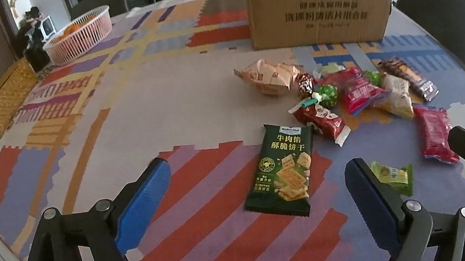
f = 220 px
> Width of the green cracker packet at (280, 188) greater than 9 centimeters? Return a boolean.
false
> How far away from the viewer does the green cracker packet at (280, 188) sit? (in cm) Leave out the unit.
16.6
